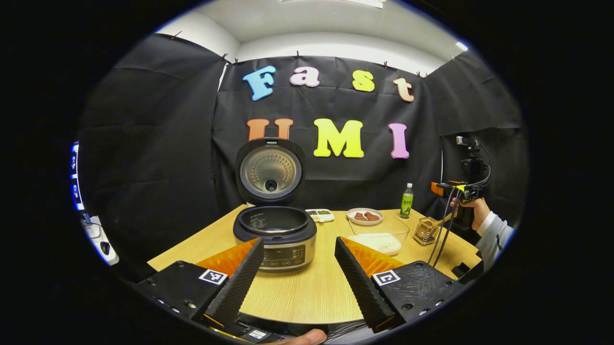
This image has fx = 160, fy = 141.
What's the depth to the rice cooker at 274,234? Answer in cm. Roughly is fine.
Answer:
32
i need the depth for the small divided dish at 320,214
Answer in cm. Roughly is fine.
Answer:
78
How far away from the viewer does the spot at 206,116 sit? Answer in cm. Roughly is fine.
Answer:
84
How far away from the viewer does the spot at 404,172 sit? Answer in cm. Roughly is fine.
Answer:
97
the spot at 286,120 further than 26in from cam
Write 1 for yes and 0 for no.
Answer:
1
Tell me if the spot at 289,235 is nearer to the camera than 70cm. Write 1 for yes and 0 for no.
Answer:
1
